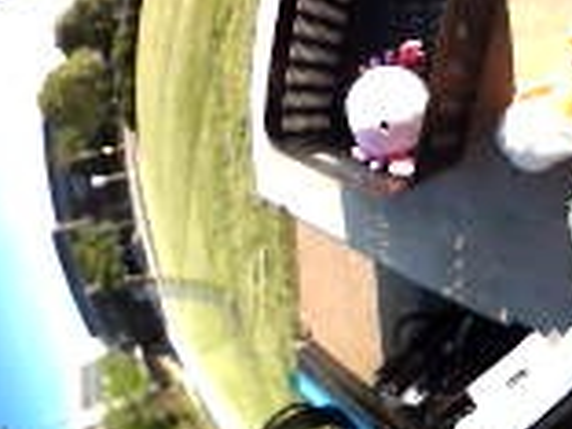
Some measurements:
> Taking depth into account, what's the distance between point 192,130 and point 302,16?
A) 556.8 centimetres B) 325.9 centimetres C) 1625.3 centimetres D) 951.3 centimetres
B) 325.9 centimetres
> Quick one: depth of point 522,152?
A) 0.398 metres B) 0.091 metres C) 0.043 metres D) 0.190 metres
D) 0.190 metres
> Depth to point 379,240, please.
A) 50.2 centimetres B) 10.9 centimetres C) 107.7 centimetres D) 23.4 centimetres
A) 50.2 centimetres
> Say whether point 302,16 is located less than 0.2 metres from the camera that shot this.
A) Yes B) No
B) No
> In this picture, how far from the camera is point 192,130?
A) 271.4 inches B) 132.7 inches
B) 132.7 inches
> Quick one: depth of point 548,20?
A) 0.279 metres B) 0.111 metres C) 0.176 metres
C) 0.176 metres
